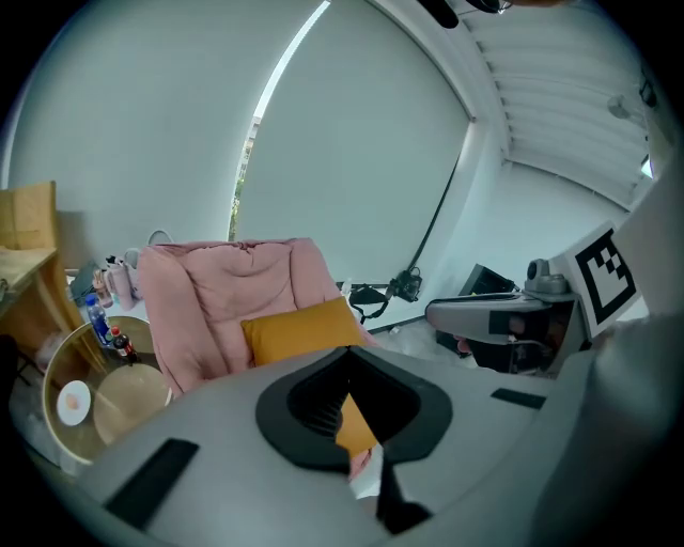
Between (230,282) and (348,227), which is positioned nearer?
(230,282)

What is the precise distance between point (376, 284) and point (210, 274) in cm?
134.4

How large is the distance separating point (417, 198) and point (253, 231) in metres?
1.264

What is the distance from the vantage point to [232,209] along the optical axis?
683 millimetres

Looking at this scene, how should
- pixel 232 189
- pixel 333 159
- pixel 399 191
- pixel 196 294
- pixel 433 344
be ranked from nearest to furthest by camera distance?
pixel 196 294 → pixel 232 189 → pixel 333 159 → pixel 399 191 → pixel 433 344

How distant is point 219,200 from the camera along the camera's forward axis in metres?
0.622

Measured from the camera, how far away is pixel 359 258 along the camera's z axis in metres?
1.230

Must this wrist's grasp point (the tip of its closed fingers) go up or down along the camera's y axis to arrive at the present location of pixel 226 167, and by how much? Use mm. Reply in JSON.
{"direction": "up", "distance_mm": 527}

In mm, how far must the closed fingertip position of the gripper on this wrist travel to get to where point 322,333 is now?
424

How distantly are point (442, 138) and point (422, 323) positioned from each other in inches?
83.88

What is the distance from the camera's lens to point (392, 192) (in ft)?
3.530

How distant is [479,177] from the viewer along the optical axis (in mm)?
1250

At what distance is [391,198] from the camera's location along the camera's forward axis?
3.595 ft

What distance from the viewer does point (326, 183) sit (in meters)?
0.806

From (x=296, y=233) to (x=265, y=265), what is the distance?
0.413m

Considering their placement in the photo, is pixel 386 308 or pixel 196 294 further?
pixel 386 308

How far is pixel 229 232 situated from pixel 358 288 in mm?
996

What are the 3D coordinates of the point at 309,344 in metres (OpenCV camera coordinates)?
(-0.103, 0.223, 0.453)

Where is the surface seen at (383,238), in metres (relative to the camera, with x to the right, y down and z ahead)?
(0.320, -0.257, 1.265)

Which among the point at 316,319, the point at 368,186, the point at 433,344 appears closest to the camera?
the point at 316,319

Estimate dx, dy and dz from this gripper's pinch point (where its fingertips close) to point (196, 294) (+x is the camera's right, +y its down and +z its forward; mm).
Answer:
(-382, 7, 213)

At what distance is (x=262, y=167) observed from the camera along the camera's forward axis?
611mm

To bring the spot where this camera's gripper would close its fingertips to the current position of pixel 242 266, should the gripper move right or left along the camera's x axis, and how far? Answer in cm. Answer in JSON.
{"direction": "left", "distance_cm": 30.6}

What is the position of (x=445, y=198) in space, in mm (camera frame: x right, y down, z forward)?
(1068, -763, 1447)

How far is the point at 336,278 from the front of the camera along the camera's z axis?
1206 millimetres

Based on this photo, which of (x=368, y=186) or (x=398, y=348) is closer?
(x=368, y=186)

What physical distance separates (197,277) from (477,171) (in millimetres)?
2161
